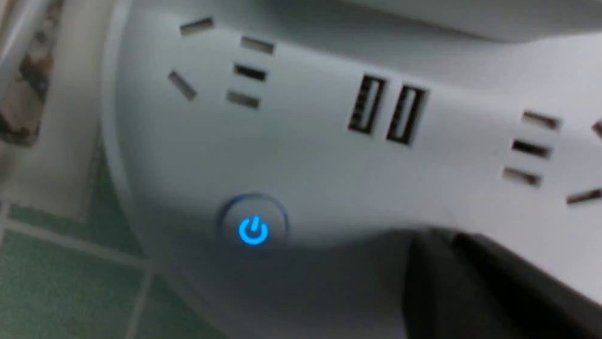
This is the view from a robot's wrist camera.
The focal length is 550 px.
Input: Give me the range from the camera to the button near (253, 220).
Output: 12.5 cm, roughly.
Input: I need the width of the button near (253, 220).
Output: Best guess: 1.5 cm.
